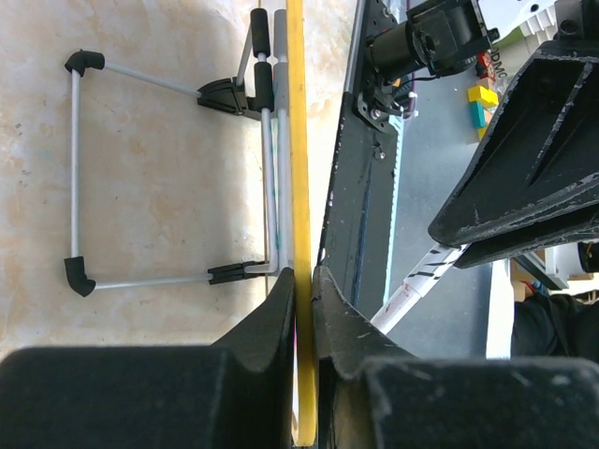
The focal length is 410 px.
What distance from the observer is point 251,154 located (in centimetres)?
37.4

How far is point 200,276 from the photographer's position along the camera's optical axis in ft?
1.044

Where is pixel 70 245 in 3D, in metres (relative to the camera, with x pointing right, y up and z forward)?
(-0.144, -0.013, 0.255)

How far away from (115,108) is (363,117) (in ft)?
1.007

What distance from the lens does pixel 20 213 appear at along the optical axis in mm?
238

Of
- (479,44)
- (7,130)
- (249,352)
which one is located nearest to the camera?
(249,352)

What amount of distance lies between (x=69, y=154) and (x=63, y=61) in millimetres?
62

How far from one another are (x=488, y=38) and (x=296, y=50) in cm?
38.9

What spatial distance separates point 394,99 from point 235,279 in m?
0.363

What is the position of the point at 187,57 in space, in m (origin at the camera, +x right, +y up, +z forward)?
(-0.093, 0.139, 0.336)

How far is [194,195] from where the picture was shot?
1.066 ft

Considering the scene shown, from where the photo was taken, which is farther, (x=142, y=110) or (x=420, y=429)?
(x=142, y=110)

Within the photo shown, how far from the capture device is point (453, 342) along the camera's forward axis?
2.021ft

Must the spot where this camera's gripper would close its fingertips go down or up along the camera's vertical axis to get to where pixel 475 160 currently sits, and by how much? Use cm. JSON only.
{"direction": "up", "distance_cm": 4.5}

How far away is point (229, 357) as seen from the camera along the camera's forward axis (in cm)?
3.5

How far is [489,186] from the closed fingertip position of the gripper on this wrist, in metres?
0.077

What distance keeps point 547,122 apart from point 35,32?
0.959 feet

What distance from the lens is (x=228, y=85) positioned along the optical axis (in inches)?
13.06

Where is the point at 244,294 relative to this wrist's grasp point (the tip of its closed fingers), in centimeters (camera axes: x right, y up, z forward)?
(-4.9, -4.1, 20.0)

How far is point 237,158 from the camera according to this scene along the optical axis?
1.184 feet

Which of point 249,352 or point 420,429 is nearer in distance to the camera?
point 420,429

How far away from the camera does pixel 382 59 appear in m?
0.509

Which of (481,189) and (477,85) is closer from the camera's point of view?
(481,189)

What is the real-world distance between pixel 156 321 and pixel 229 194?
12.1 cm

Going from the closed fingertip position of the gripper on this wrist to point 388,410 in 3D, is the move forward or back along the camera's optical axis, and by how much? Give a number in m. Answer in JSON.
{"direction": "back", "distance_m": 0.119}

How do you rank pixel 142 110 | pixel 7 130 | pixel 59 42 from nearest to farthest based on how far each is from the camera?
pixel 7 130, pixel 59 42, pixel 142 110

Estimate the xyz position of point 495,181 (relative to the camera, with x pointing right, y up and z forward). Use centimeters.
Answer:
(7.4, 1.6, 15.1)
